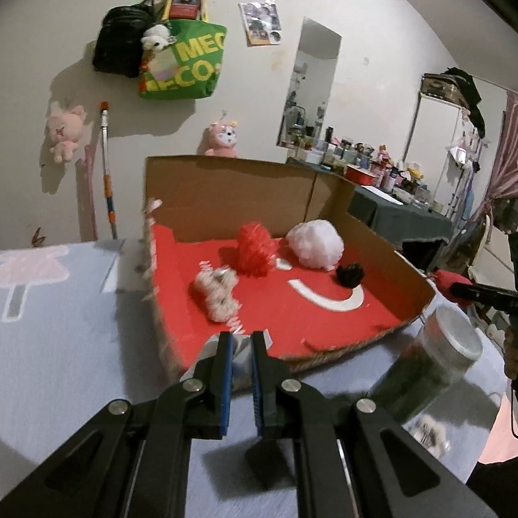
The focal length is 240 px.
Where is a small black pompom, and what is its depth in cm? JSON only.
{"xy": [350, 275], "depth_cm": 35.0}
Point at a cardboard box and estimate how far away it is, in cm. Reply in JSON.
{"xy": [340, 315], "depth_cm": 30.0}
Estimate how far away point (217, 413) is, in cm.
7.0
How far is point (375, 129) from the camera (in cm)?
135.1
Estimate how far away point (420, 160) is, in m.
1.45
